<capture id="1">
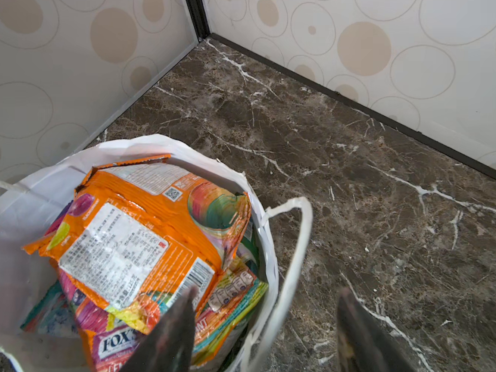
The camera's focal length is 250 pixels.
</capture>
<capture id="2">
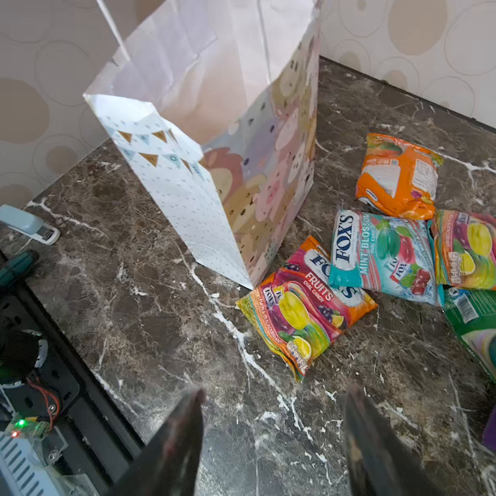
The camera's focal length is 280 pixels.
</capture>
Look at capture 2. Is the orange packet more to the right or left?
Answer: Right
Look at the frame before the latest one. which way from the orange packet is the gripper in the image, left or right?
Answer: Right
